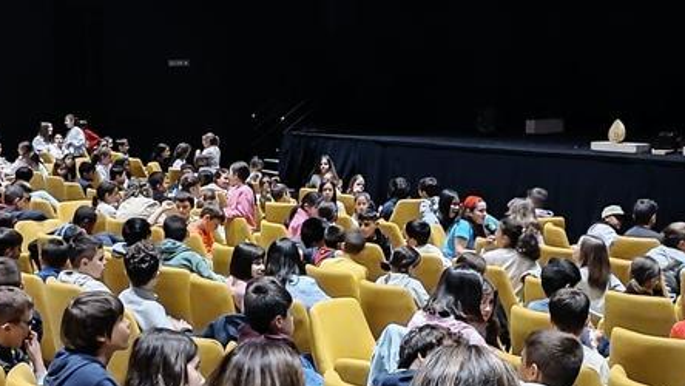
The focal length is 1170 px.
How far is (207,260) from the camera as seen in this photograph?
7326 millimetres

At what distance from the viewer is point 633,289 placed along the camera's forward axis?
20.5 ft

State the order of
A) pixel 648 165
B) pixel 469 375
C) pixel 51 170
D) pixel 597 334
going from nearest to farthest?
pixel 469 375 → pixel 597 334 → pixel 648 165 → pixel 51 170

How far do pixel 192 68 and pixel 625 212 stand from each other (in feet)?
34.2

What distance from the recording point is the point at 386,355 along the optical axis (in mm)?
4498

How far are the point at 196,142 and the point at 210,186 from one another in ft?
33.3

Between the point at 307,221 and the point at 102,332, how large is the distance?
4061 millimetres

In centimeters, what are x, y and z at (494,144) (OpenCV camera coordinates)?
(183, -59, 1450)

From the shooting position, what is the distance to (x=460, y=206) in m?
10.5

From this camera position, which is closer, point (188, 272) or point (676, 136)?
point (188, 272)

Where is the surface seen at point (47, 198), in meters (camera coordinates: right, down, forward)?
(-2.61, 0.04, 10.21)

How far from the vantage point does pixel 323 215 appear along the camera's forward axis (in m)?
8.65

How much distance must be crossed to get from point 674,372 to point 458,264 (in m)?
1.12

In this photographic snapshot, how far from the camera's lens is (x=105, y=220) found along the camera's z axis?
29.1ft

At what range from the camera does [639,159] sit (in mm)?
12220

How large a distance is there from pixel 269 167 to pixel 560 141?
5.47 m

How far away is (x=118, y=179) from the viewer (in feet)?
42.1

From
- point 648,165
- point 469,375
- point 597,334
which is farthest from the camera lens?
point 648,165

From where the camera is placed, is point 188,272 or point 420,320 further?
point 188,272

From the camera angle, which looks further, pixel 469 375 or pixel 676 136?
pixel 676 136

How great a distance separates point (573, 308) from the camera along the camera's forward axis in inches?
184

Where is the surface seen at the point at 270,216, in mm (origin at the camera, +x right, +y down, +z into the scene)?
(-672, 224, 10967)

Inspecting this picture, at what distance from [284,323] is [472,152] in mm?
9393
